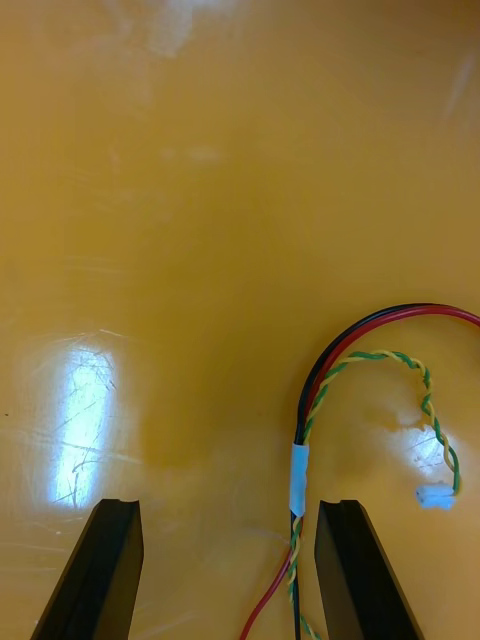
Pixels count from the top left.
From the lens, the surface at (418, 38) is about 84 millimeters away.
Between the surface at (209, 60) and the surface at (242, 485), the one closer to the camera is the surface at (209, 60).
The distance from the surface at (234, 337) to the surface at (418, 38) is 79 millimeters.
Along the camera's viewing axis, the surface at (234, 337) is 105 millimeters out.
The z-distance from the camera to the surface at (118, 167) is 91 millimeters.
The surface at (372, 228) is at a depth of 97 millimeters.
